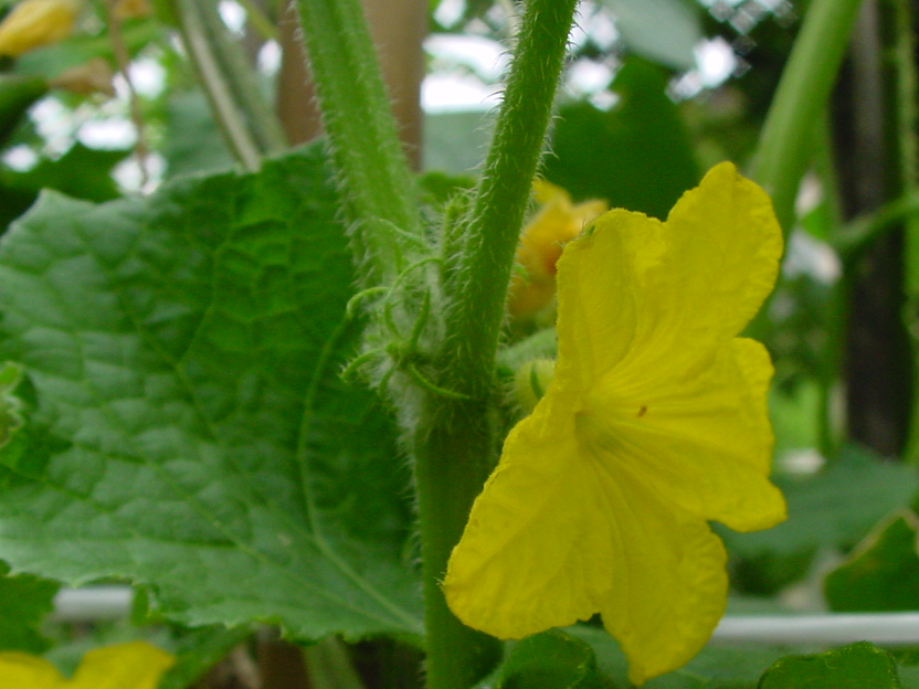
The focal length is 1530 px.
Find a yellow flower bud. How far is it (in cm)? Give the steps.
Position in the image: (547, 246)
Edges: (515, 318), (568, 192)
Span in pixels = √((568 - 515)² + (318 - 192)²) = 137 px
True span ≈ 1.9 cm
Distance from the camera = focal length × true span / span in pixels = 1530 × 1.9 / 137 = 21.2 cm
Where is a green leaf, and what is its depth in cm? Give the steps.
Position in the image: (199, 406)
Edges: (80, 202), (317, 635)
Span in pixels = √((317 - 80)² + (635 - 202)²) = 494 px
True span ≈ 6.0 cm
Distance from the camera = focal length × true span / span in pixels = 1530 × 6.0 / 494 = 18.6 cm
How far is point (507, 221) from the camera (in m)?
0.147
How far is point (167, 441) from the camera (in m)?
0.182
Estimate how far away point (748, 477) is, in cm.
14.6
